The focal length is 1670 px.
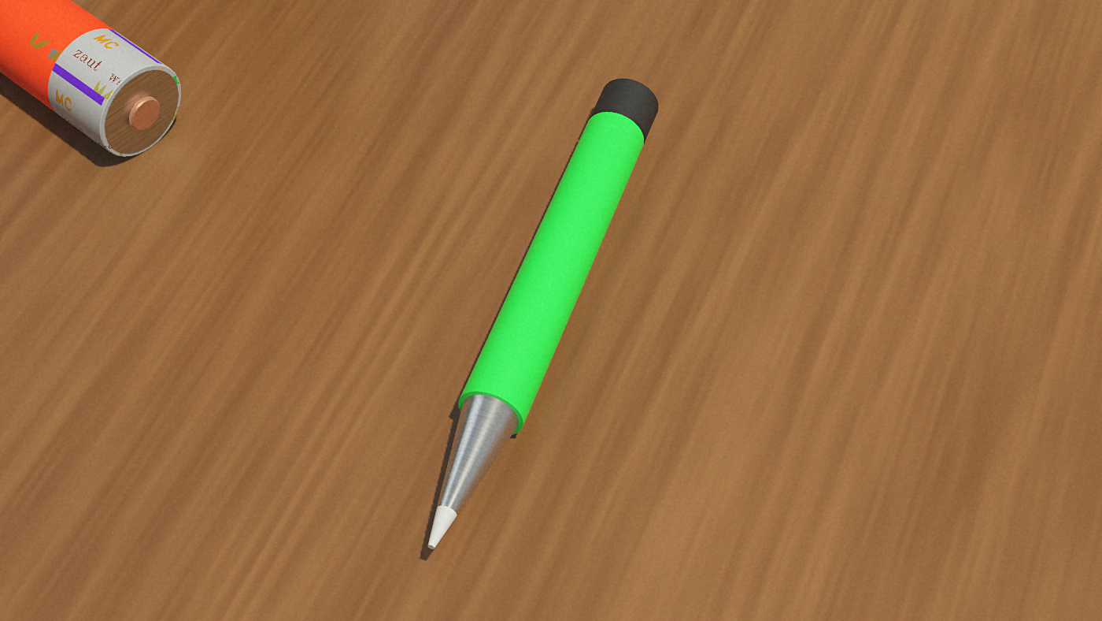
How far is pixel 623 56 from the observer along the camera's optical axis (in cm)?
36.6

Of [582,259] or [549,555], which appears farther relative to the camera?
[582,259]

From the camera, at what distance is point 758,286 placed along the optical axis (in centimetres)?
32.6

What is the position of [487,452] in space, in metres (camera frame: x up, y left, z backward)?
(-0.025, 0.011, -0.290)

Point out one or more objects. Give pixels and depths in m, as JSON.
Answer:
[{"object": "marker", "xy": [545, 291], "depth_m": 0.309}]

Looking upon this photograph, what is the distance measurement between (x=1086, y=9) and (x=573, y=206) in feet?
0.453

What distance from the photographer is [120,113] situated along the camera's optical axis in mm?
335

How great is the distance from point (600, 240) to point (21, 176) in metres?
0.121

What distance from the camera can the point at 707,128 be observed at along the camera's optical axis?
353 millimetres

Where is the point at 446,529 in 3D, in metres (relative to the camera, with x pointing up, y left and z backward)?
(-0.037, 0.018, -0.283)

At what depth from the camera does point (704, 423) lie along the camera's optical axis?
1.001 ft

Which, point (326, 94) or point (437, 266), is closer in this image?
point (437, 266)

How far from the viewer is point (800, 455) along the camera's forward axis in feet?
0.988

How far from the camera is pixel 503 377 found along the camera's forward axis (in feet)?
0.971

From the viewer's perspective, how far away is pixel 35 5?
0.344m

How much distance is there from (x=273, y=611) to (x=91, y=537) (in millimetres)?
36
